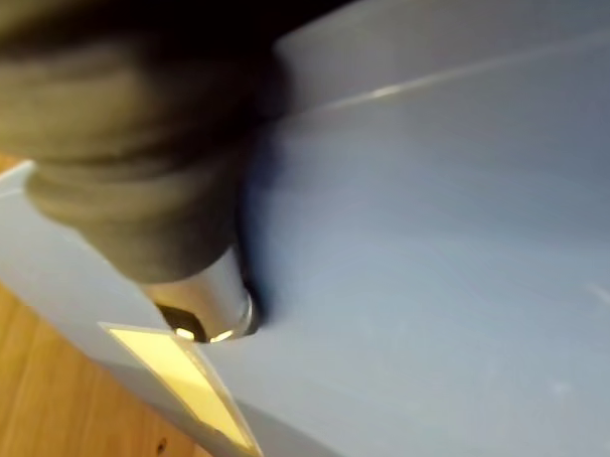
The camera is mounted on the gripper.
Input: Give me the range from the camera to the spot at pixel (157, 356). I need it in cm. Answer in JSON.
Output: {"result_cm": 13.4}
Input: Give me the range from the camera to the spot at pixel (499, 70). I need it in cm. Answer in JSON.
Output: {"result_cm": 5.1}
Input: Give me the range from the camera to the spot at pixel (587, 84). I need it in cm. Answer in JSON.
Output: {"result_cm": 4.8}
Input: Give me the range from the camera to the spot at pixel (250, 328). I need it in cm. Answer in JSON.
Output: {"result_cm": 9.1}
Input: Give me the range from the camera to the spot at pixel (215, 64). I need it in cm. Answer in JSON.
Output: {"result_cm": 5.7}
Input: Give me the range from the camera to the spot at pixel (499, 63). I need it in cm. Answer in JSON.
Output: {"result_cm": 5.1}
